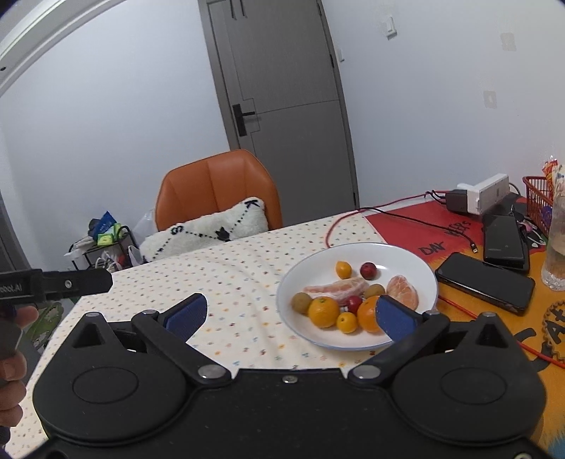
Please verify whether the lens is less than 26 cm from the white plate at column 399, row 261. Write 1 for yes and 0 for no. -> 0
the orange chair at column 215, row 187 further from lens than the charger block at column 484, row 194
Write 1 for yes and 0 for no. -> 1
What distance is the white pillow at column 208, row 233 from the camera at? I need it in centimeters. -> 88.8
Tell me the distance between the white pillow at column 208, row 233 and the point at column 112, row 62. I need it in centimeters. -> 176.7
